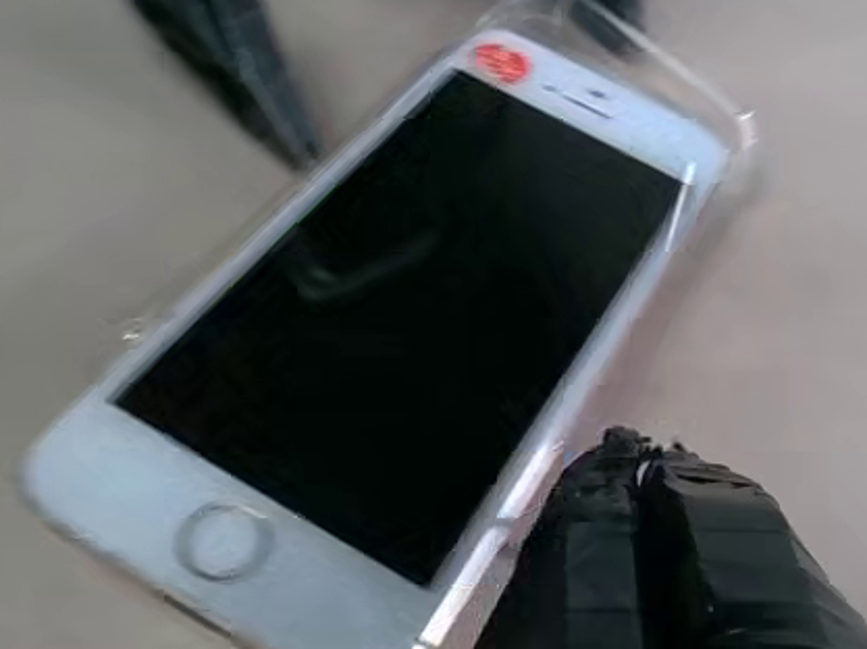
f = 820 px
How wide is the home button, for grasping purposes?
1.3 cm.
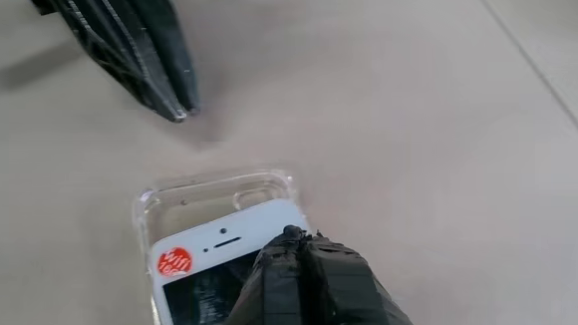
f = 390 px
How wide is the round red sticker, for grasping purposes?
1.1 cm.
